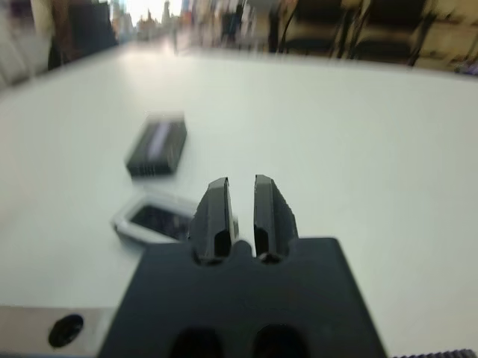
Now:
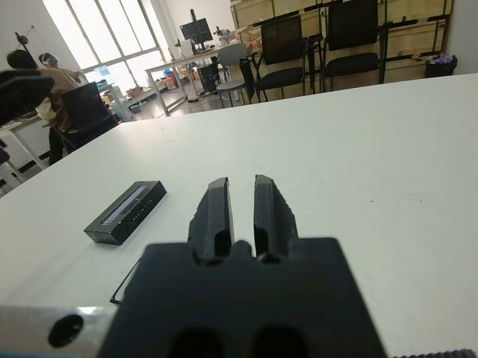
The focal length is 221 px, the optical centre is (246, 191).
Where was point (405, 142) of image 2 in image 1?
[432, 134]
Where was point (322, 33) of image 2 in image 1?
[362, 8]
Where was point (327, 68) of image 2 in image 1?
[357, 48]
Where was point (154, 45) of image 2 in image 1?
out of view
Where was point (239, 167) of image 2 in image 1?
[253, 122]
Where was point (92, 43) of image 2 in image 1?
out of view
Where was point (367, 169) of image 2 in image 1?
[389, 153]
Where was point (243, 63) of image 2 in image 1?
[271, 19]
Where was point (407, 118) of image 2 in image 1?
[437, 112]
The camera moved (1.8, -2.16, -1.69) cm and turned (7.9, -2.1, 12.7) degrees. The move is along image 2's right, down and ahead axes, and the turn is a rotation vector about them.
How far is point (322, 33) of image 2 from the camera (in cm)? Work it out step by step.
Match in image 1: (362, 8)
Lens distortion: small
Corrected for the turn = (362, 8) rotated by (-7.9, 2.1, -12.7) degrees = (323, 33)
Disparity in x = 323 - 322 = 1 px, too small to triangulate
Estimated depth ≈ 240.5 cm
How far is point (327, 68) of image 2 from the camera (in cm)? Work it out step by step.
Match in image 1: (357, 48)
Lens distortion: small
Corrected for the turn = (357, 48) rotated by (-7.9, 2.1, -12.7) degrees = (329, 66)
Disparity in x = 329 - 327 = 2 px, too small to triangulate
Estimated depth ≈ 217.6 cm
